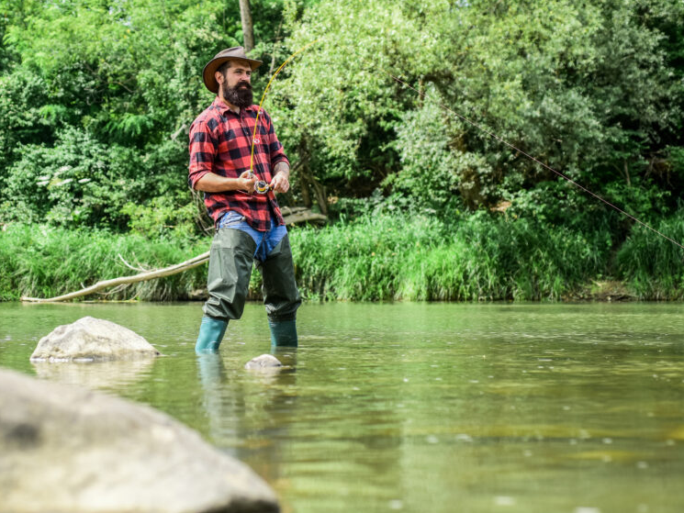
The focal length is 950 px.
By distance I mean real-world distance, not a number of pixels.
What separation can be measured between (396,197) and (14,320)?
13.2 metres

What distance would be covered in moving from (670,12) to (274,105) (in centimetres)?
909

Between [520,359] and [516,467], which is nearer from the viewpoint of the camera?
[516,467]

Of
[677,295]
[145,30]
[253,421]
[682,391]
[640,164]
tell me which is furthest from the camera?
[145,30]

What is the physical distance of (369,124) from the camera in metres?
23.0

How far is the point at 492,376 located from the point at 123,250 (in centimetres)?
1514

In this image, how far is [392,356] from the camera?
651cm

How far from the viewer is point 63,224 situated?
2626cm

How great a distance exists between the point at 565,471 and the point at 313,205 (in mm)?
24691

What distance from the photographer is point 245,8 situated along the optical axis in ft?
81.5

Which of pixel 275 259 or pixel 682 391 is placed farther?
pixel 275 259

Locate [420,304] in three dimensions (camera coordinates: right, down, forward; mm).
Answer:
(1349, 815, 16205)

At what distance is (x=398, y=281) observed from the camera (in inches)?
712

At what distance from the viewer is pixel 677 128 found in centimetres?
2276

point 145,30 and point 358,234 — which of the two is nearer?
point 358,234

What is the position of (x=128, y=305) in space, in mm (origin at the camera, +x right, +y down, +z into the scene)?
(-3850, 876, 17151)

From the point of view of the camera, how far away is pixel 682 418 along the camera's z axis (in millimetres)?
3608

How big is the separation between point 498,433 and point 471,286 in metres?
14.5

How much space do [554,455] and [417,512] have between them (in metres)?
0.79

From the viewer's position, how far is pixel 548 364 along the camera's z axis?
574cm

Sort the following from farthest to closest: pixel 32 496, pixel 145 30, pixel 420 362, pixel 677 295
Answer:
pixel 145 30 > pixel 677 295 > pixel 420 362 > pixel 32 496

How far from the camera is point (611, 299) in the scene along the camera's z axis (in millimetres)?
17593

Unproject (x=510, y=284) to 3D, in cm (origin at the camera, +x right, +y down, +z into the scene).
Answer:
(322, 52, 1805)
